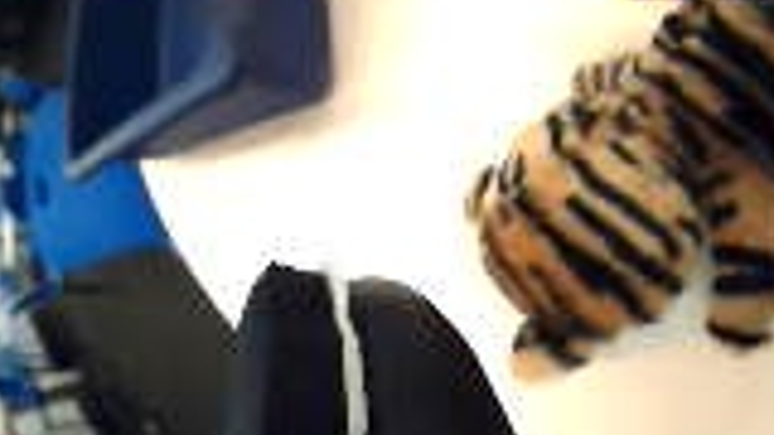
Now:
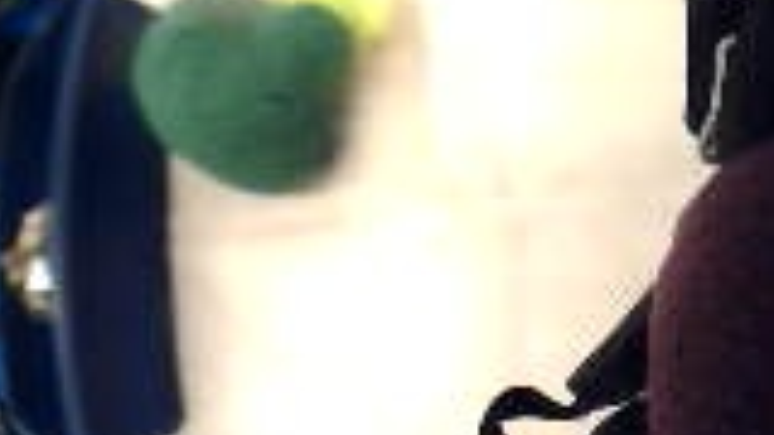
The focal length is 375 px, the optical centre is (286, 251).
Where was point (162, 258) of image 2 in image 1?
out of view
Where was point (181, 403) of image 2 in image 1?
[336, 77]
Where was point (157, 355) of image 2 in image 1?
[313, 4]
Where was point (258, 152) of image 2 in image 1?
out of view
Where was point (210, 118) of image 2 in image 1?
out of view
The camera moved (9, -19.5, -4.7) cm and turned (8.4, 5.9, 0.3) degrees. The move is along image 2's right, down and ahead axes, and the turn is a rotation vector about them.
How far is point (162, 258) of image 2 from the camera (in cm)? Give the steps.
Match in image 1: out of view, so can't triangulate
Depth by eye ≈ 27.9 cm
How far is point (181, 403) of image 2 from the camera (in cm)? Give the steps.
Match in image 1: (336, 77)
Lens distortion: too large to triangulate
Depth by eye ≈ 27.8 cm
